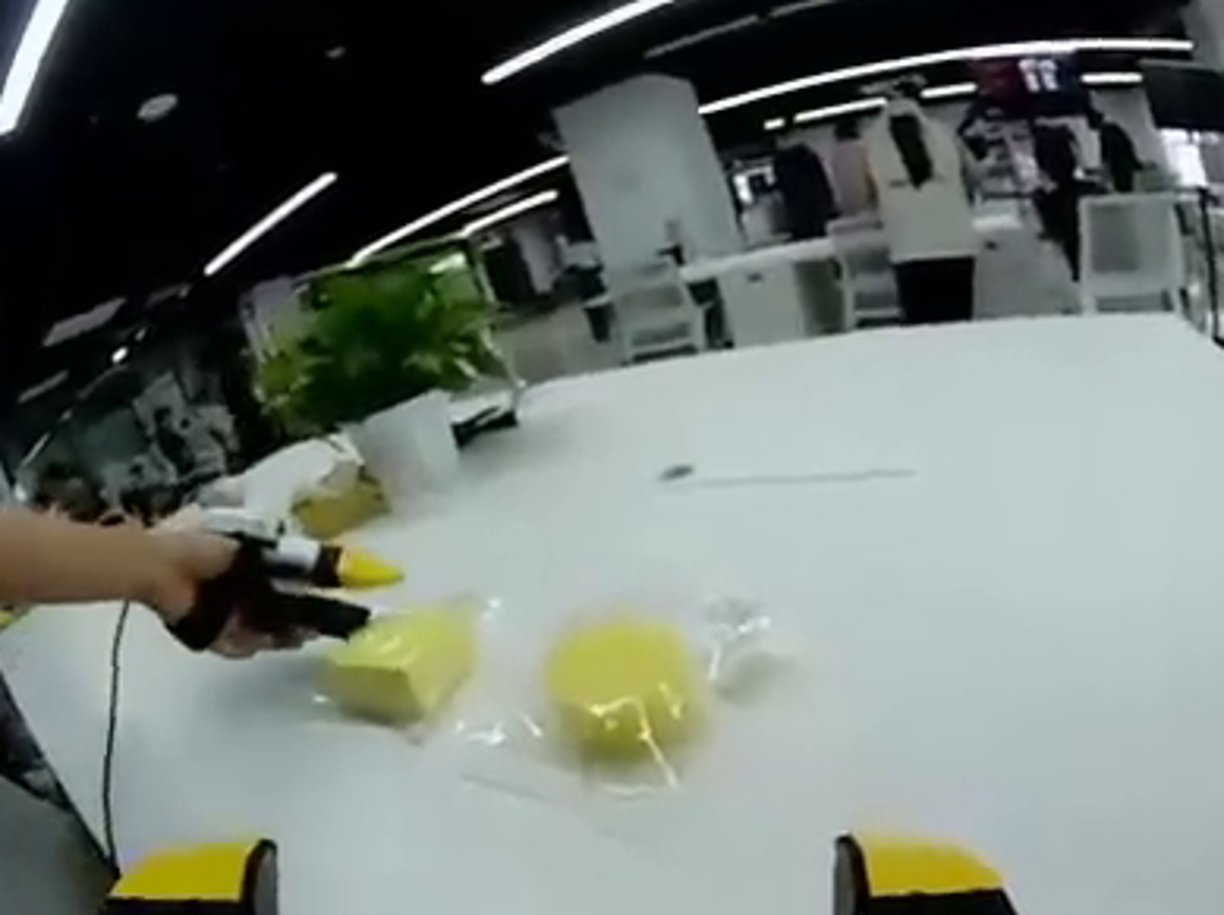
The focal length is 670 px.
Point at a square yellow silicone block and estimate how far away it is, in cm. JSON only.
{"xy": [404, 661], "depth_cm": 41.3}
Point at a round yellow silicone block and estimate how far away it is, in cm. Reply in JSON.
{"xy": [621, 674], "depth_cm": 33.5}
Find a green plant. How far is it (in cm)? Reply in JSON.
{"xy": [391, 338], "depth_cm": 84.8}
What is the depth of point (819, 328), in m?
2.95
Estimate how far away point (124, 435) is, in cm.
458.3
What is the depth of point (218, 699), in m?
0.55
